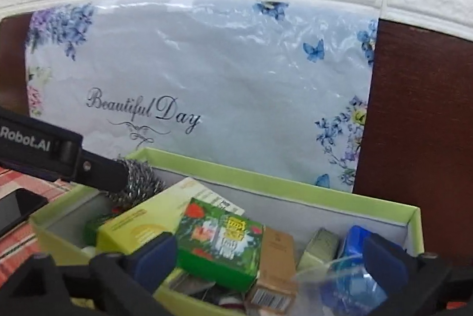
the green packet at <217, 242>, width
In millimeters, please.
About 60 millimeters
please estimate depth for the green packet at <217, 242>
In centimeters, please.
About 22.2 centimeters
